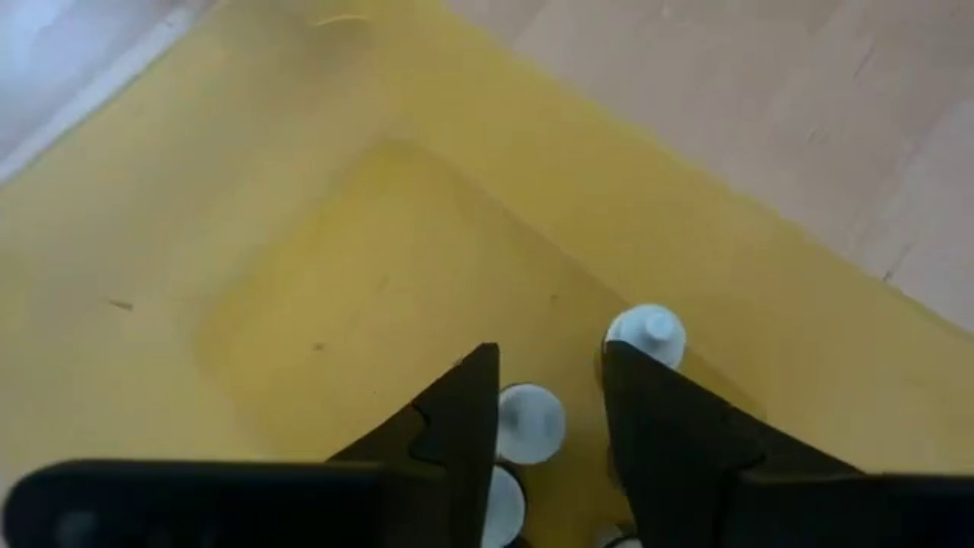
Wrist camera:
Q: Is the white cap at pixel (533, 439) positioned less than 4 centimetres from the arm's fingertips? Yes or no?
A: Yes
